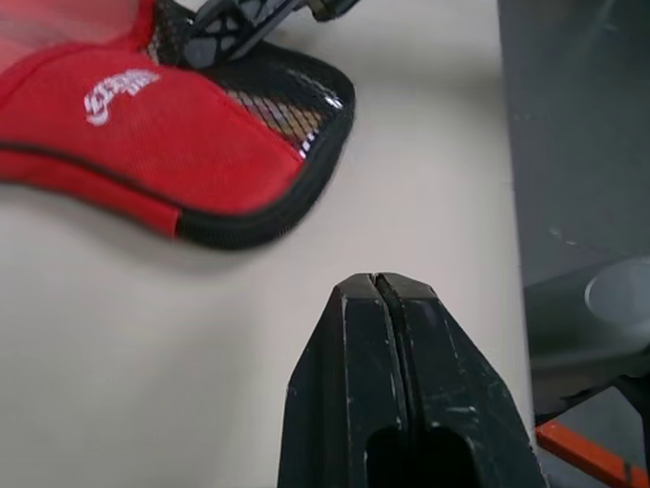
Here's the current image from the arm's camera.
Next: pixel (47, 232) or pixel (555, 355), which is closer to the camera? pixel (47, 232)
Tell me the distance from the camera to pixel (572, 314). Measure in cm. 39.2 cm
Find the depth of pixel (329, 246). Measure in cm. 19.9 cm
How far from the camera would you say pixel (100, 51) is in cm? 20.5 cm
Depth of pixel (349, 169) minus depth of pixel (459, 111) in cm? -4.6 cm
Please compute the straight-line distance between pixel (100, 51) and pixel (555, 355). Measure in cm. 38.1 cm
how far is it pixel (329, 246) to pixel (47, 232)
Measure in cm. 10.2 cm
